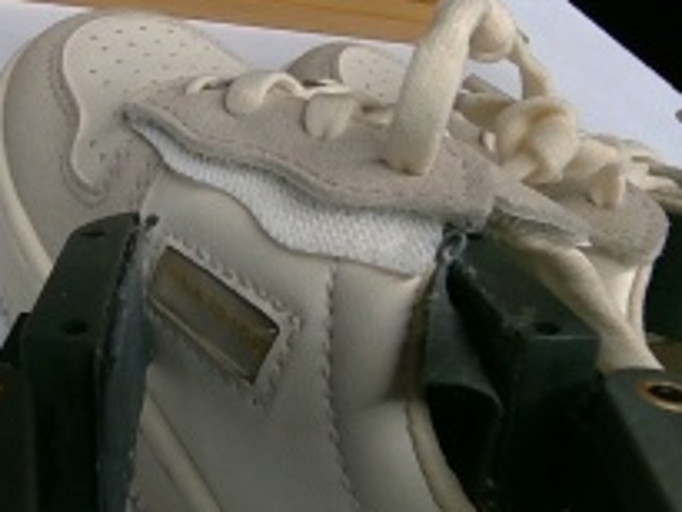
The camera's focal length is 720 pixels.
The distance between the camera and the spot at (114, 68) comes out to 13.5 centimeters.
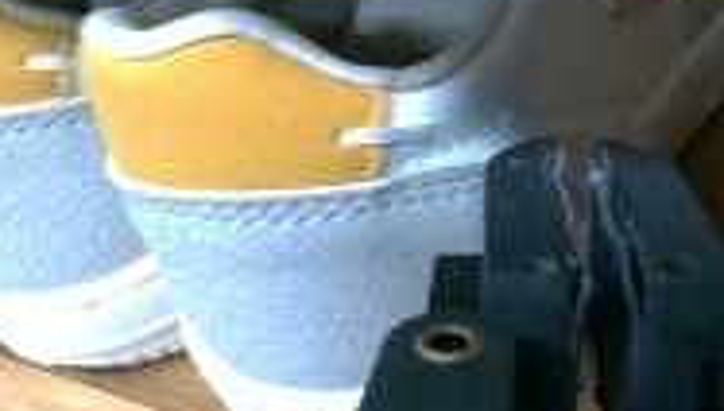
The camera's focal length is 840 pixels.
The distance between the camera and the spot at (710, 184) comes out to 14.1 centimeters.
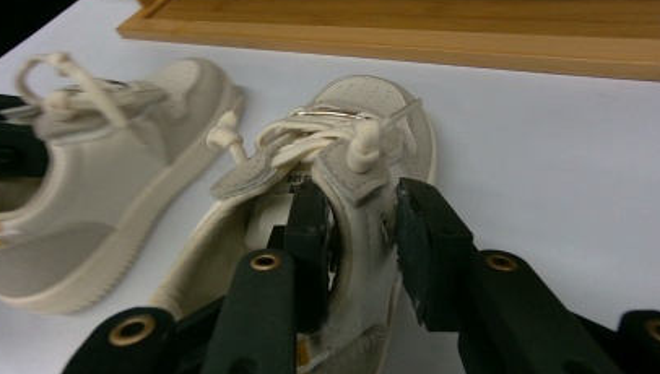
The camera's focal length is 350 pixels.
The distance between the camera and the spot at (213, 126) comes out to 20.9 centimeters.
